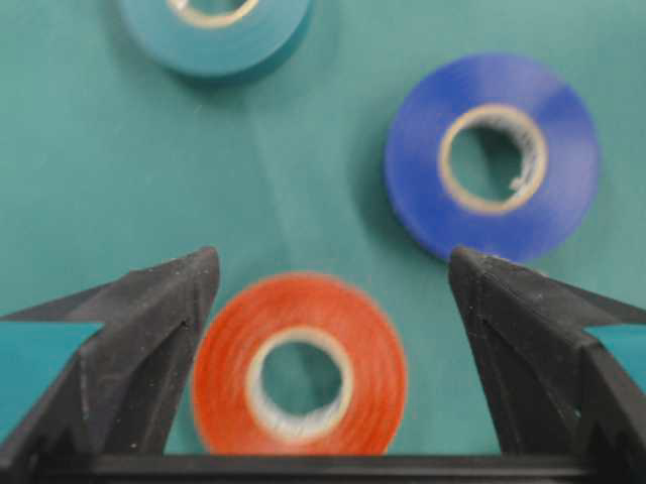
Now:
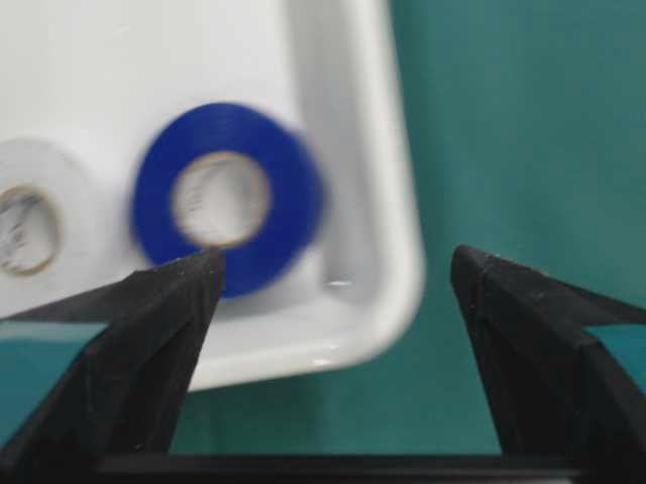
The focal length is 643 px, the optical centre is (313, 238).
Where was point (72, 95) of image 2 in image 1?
out of view
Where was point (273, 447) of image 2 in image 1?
out of view
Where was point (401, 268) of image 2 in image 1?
out of view
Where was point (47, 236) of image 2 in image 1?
out of view
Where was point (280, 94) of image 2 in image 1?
out of view
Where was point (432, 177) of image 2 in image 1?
out of view
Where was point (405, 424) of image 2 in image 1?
out of view
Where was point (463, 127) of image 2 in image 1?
out of view
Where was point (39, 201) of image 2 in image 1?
out of view
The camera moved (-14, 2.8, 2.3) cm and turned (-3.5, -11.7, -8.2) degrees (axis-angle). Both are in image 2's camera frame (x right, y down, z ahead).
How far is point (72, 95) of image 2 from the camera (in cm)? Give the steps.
In image 1: out of view, so can't triangulate
Depth ≈ 27.9 cm
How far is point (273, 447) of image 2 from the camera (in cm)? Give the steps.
In image 1: out of view, so can't triangulate
Depth ≈ 26.1 cm
